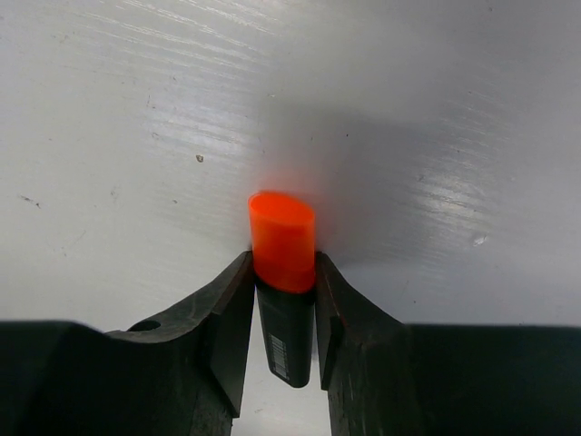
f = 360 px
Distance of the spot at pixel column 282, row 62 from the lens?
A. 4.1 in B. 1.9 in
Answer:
A. 4.1 in
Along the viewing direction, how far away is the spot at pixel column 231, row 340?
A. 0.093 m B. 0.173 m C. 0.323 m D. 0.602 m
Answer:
A. 0.093 m
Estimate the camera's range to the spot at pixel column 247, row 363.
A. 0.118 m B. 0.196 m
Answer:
B. 0.196 m
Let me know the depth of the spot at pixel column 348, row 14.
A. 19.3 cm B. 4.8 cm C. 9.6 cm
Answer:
C. 9.6 cm
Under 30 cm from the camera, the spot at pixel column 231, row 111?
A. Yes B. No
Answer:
A. Yes
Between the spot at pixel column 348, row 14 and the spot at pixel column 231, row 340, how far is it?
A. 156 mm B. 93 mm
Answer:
B. 93 mm
